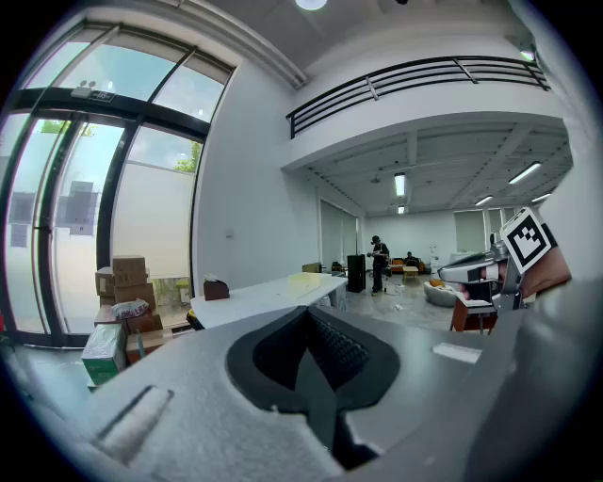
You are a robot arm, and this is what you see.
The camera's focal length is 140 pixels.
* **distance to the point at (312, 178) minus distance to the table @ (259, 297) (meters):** 1.96
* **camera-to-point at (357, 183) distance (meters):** 3.30
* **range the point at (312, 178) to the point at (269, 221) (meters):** 1.46
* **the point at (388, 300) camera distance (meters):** 2.89
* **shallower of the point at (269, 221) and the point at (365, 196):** point at (269, 221)
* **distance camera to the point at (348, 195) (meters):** 4.21
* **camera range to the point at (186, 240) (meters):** 1.35
